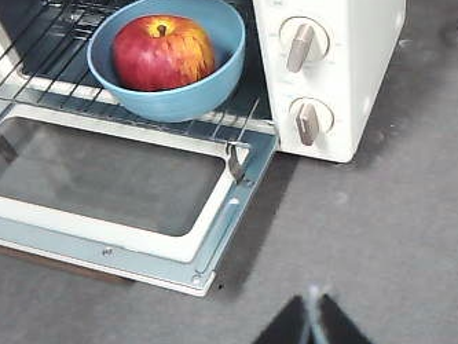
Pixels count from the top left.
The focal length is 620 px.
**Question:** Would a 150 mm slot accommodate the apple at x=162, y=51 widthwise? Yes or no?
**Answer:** Yes

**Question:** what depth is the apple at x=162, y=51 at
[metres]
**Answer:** 0.444

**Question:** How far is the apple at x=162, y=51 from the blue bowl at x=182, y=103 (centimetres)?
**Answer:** 3.9

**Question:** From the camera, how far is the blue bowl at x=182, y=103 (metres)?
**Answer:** 0.448

